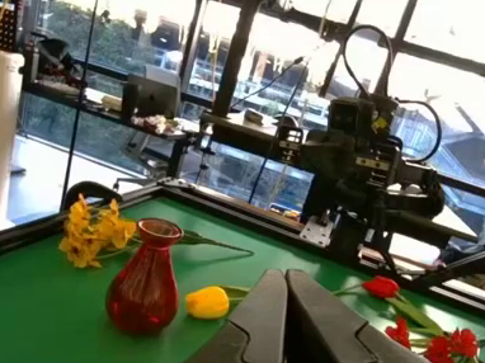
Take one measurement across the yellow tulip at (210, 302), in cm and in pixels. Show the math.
Actual size ≈ 4.4 cm
Edges: (186, 309), (227, 298)
Size in the image = sqrt((227 - 186)^2 + (309 - 298)^2) = 42 px
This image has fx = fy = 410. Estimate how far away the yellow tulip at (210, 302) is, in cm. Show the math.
Distance from the camera = focal length * actual size / size in the image = 410 * 4.4 / 42 = 43.0 cm
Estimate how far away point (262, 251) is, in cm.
67.6
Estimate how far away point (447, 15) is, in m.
2.536
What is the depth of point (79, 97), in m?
2.169
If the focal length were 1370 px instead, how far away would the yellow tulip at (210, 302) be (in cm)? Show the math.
Distance from the camera = focal length * actual size / size in the image = 1370 * 4.4 / 42 = 143.5 cm
